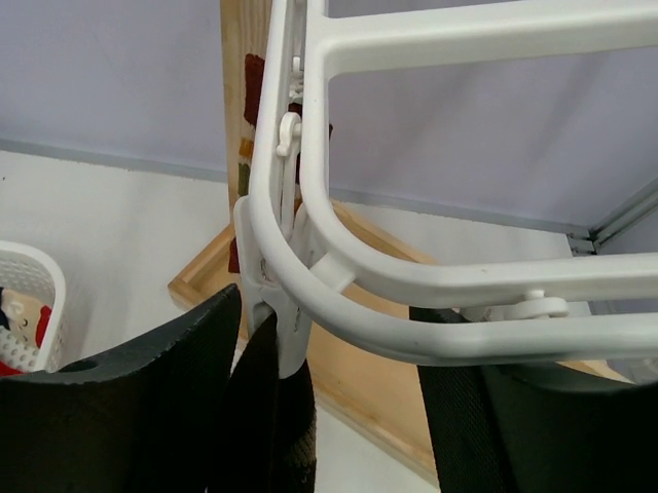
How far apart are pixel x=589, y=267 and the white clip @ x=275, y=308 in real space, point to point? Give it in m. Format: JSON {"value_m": 0.097}
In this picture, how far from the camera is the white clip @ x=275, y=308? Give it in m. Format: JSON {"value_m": 0.144}
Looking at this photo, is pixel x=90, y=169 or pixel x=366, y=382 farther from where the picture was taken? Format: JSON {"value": "pixel x=90, y=169"}
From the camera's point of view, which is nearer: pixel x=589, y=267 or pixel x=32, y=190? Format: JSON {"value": "pixel x=589, y=267"}
